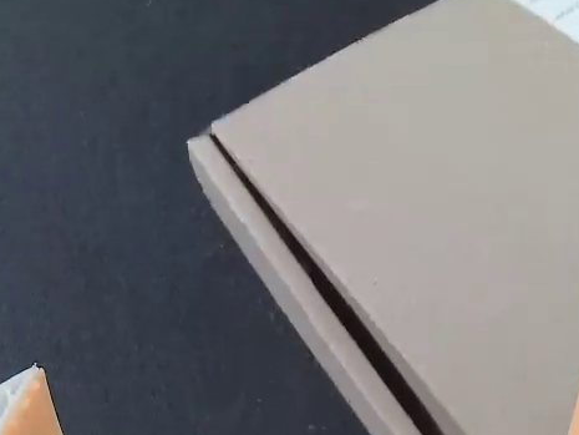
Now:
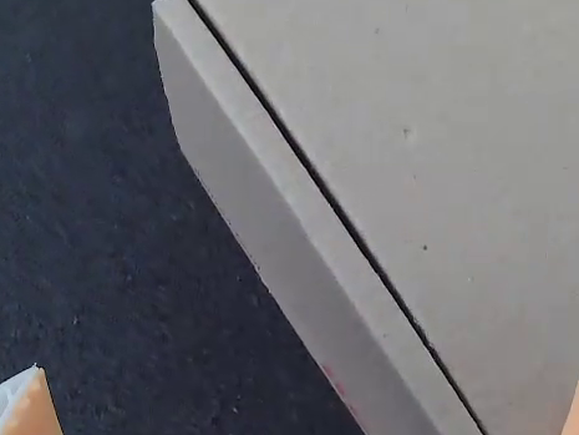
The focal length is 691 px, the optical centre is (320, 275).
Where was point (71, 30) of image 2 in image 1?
[115, 101]
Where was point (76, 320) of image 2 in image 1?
[136, 336]
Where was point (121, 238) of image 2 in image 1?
[168, 272]
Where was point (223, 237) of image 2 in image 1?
[246, 269]
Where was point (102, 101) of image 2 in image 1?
[146, 162]
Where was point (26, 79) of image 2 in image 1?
[81, 143]
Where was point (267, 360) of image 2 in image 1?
[282, 362]
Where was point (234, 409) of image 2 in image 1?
[258, 399]
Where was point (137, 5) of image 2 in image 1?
[168, 79]
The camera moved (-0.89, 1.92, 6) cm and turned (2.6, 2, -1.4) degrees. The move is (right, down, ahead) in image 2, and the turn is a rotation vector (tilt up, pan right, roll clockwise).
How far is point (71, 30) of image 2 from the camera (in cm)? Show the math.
Same point in image 1: (115, 101)
Lens distortion: too large to triangulate
Depth by eye ~ 19.4 cm
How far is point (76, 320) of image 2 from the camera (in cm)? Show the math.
Same point in image 1: (136, 336)
Lens distortion: too large to triangulate
Depth by eye ~ 18.3 cm
